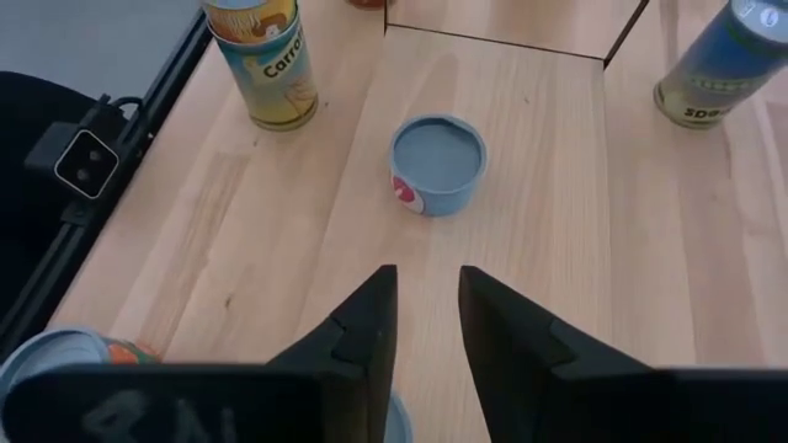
Measured against the claw, the small can located at [248, 20] lies left.
The straight-line distance between the gripper tips and the short salmon can located at [58, 348] is 24.6 cm.
In this image, the depth of the small can located at [248, 20] is roughly 26.5 cm.
